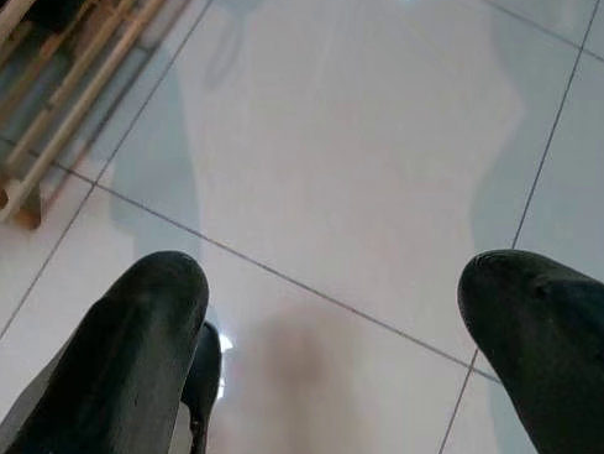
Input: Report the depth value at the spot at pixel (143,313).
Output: It's 7.1 cm away.
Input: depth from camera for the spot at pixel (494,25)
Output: That's 81.5 cm.
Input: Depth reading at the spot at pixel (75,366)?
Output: Maybe 6.1 cm.
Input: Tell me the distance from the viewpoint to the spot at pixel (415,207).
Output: 70.4 cm, roughly.
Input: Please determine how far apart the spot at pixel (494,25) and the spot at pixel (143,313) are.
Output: Best guess: 88.9 cm.
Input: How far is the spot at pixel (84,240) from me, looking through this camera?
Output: Somewhere near 63.8 cm.
